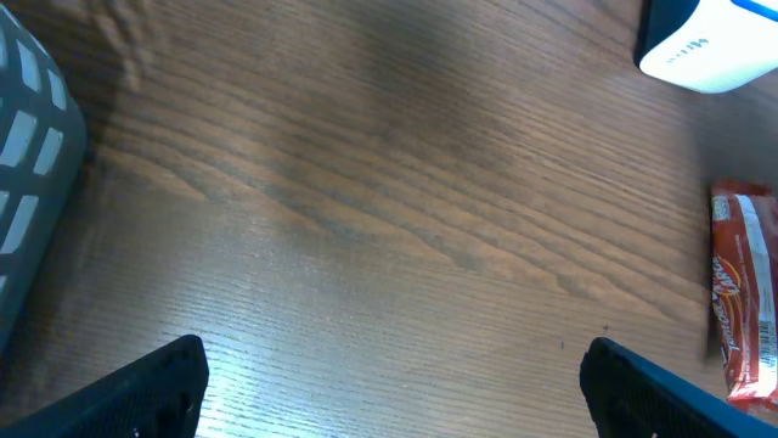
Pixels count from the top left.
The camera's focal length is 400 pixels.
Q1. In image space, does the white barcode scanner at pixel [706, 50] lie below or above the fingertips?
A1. In the picture, the white barcode scanner at pixel [706, 50] is above the fingertips.

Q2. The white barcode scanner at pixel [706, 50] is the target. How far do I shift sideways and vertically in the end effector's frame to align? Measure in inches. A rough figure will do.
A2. In gripper coordinates, pointing the fingers straight at the white barcode scanner at pixel [706, 50] calls for a shift of 9 inches to the right and 2 inches up.

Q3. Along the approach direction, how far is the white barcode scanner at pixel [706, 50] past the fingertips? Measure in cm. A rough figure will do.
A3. The white barcode scanner at pixel [706, 50] is 23 centimeters ahead.

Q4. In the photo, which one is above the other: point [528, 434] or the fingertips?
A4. The fingertips appear above point [528, 434] in the photo.

